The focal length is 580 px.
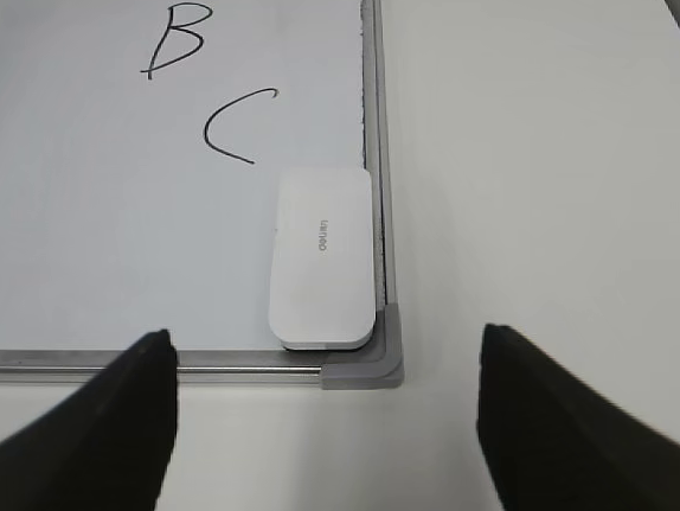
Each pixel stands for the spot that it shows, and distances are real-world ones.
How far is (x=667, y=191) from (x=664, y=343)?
120 millimetres

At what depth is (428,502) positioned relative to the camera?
0.994 feet

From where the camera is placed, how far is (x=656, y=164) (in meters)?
0.42

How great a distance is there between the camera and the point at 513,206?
1.330 feet

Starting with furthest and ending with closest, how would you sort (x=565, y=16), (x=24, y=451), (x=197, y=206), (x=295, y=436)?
(x=565, y=16), (x=197, y=206), (x=295, y=436), (x=24, y=451)

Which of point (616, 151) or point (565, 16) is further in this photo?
point (565, 16)

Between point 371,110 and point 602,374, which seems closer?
point 602,374

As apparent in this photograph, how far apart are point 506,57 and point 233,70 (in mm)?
232

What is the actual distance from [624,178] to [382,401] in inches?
9.39

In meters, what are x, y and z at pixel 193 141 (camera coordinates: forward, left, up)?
(0.446, 0.113, 0.088)

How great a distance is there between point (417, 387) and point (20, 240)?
0.932ft

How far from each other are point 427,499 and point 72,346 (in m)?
0.22

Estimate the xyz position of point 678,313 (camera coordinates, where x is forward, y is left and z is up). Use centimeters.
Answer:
(35.4, -20.2, -3.5)

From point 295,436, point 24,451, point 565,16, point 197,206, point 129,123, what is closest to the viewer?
point 24,451

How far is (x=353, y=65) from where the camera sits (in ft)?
1.60

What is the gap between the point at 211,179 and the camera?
1.388ft

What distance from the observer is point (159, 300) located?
1.206 ft

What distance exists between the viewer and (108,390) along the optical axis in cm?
9.3

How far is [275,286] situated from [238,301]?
37 millimetres

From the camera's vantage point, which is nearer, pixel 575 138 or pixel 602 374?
pixel 602 374

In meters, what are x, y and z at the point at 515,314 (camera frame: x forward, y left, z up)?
(0.359, -0.107, -0.036)

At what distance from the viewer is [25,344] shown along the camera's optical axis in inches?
13.93

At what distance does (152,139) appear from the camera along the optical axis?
449mm
